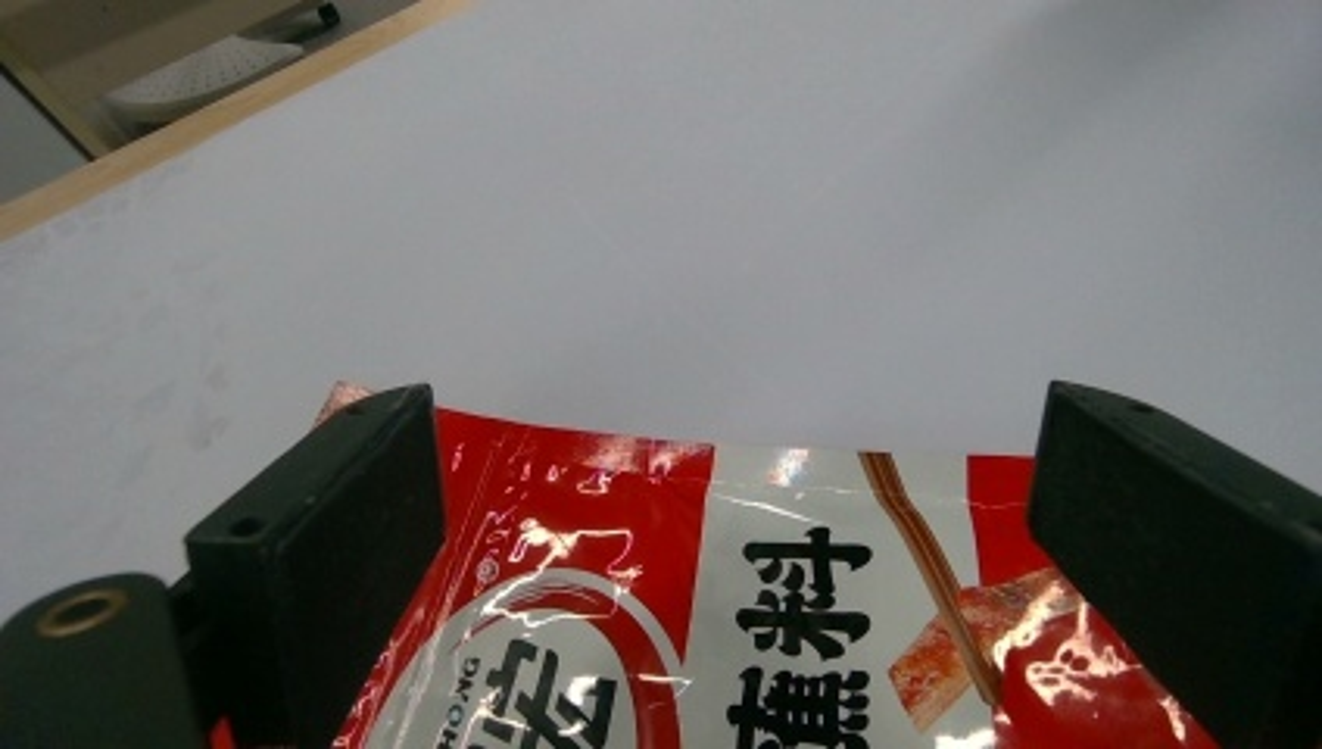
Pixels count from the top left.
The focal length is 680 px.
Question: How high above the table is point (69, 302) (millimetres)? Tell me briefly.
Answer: Relative to the table, the height of point (69, 302) is 0 mm.

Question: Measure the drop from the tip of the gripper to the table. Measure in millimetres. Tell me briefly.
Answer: The fingertips are 56 mm off the table.

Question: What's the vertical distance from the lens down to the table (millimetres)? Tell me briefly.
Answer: The camera is 151 mm above the table.

